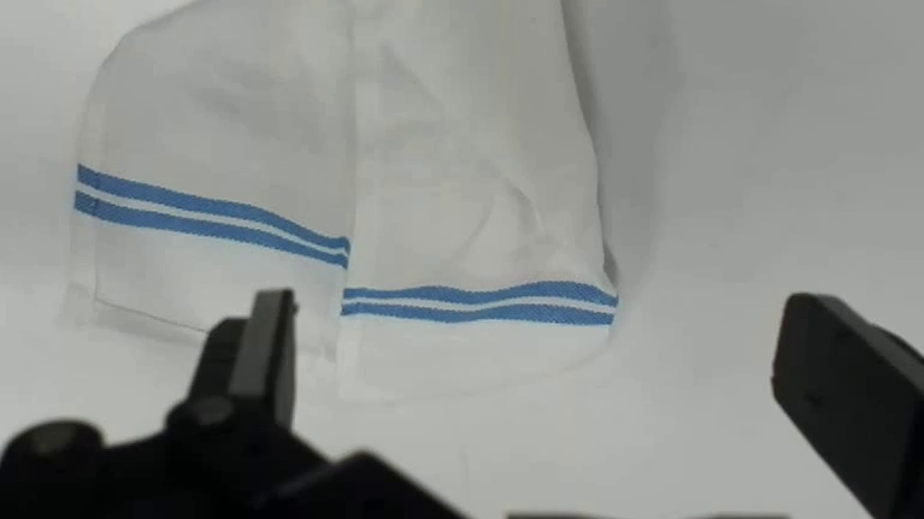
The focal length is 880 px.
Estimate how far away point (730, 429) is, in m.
0.456
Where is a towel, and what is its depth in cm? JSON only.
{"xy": [341, 153], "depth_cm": 42.6}
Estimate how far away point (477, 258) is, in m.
0.435
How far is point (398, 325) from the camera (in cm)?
44.8
